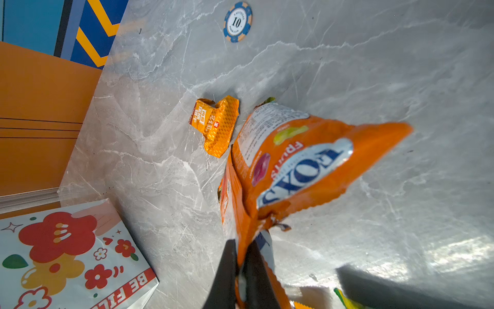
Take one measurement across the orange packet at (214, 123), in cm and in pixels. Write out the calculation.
Physical span ≈ 5.9 cm
Endpoints: (190, 116), (233, 129)
Span in the image = √((233 − 190)² + (129 − 116)²) = 45 px
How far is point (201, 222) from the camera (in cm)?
25.5
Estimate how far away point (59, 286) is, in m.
0.243
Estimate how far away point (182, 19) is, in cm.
25.9
